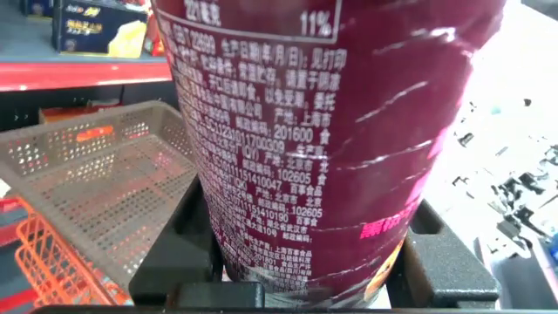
Prompt: How distant is the spot at (199, 208) from the spot at (89, 21), in centimeters?
Response: roughly 59.1 centimetres

Prompt: So how far away from us is the spot at (103, 29) in this picture, in centimeters?
Response: About 54.8 centimetres from the camera.

Prompt: dist the spot at (77, 152) to the spot at (103, 29), in centimeters?
Response: Close to 23.8 centimetres.

Prompt: Let me check the distance from the spot at (98, 101) to the spot at (323, 124). I need it in centimeters.
Response: That's roughly 95.5 centimetres.

Prompt: Is the spot at (323, 124) more in the foreground than the spot at (89, 21)? (Y/N)
Response: Y

Prompt: Of the two, the spot at (98, 101) and the spot at (199, 208), which one is farther back?
Response: Farther: the spot at (98, 101)

